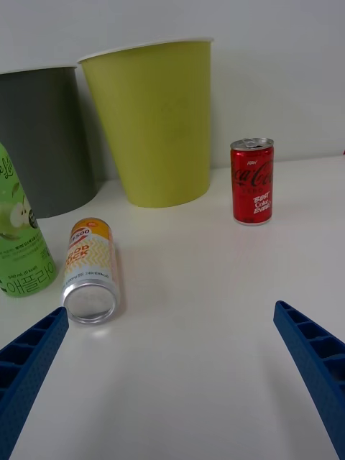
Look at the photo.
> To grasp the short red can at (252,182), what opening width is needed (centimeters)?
Maybe 5.1cm.
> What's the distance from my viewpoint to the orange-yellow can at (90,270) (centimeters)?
I'd estimate 25.3cm.
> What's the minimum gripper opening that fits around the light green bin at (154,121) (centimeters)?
Something like 16.9cm.
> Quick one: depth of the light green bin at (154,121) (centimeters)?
Roughly 39.7cm.
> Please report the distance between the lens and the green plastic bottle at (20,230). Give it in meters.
Approximately 0.288m.
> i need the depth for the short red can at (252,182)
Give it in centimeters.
About 34.5cm from the camera.
